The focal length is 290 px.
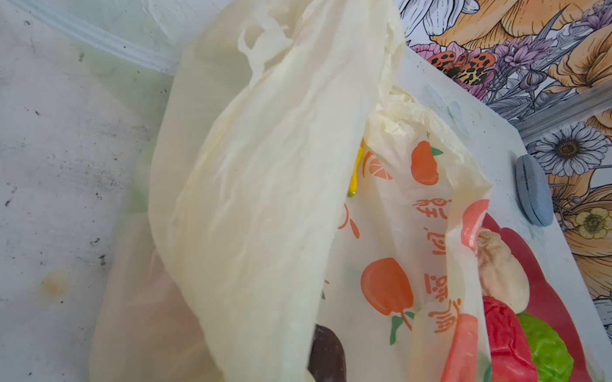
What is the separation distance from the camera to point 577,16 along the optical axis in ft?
1.893

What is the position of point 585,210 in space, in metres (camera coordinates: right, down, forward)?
(0.601, 0.038, 0.732)

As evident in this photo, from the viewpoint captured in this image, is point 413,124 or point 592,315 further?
point 592,315

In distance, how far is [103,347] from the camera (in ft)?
0.476

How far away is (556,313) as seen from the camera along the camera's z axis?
390mm

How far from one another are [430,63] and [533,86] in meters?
0.265

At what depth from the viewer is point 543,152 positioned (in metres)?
0.816

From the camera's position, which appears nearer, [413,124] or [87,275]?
[87,275]

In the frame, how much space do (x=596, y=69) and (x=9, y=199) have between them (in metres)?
0.970

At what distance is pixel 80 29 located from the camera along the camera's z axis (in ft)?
0.641

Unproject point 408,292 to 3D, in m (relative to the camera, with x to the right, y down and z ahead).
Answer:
(0.076, 0.071, 0.240)

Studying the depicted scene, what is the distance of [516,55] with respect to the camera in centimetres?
63.9

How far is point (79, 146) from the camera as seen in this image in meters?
0.169

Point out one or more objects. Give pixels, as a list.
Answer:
- clear dish [76, 28]

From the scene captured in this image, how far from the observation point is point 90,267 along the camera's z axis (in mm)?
154

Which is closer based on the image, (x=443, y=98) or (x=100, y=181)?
(x=100, y=181)

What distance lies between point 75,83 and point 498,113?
88.9 centimetres

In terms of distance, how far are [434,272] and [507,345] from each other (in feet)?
0.310
